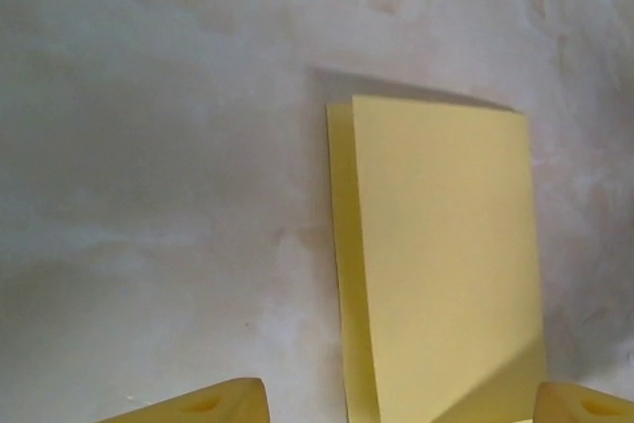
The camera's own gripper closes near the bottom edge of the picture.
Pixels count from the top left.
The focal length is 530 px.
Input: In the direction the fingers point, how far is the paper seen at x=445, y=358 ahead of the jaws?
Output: 5.9 centimeters
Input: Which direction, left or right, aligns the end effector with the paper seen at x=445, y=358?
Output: right
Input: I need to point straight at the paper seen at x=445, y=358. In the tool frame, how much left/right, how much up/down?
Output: 1.4 centimeters to the right / 4.0 centimeters down
